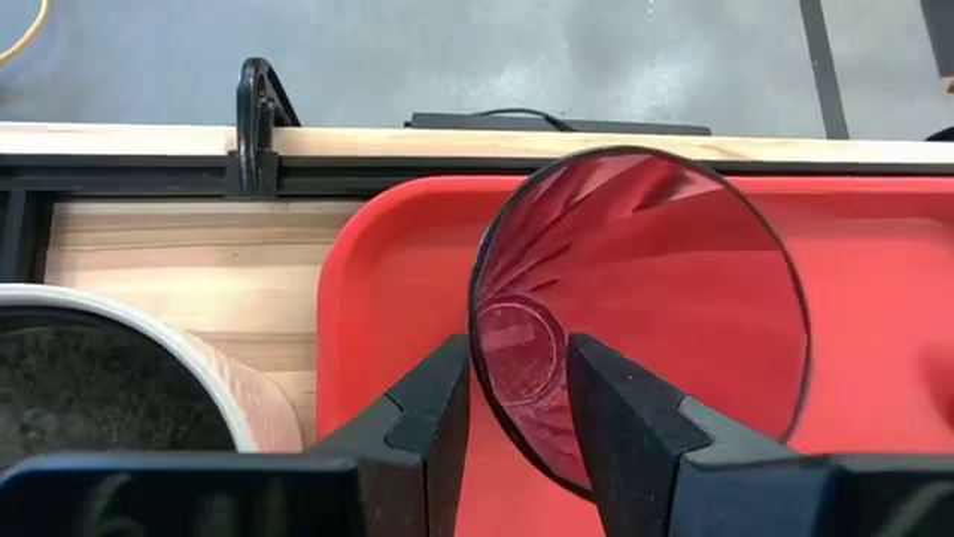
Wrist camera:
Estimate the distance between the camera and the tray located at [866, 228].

0.312 meters

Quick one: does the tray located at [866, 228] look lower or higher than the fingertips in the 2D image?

Higher

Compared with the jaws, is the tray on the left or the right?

Right

